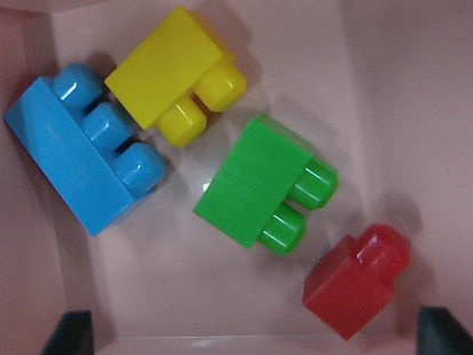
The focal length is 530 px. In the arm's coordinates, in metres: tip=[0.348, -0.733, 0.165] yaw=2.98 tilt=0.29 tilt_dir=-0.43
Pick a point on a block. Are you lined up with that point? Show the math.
Block: at (76, 134)
Spot straight below the gripper: (306, 224)
Gap right in the image ≈ -0.133 m
Gap up in the image ≈ 0.051 m
Image right, in the arm's axes = (cos(yaw), sin(yaw)) = (cos(2.98), sin(2.98)) = (-0.987, 0.161)
Image up, in the arm's axes = (-sin(yaw), cos(yaw)) = (-0.161, -0.987)
Move = gap right × image right + gap up × image up = -0.133 × (-0.987, 0.161) + 0.051 × (-0.161, -0.987) = (0.123, -0.072) m
Goal = tip + move = (0.348, -0.733) + (0.123, -0.072) = (0.471, -0.805) m
Distance to move = √(0.123² + (-0.072)²) = 0.143 m
Lined up (within 0.02 m)? 0.143 ≥ 0.02, so no
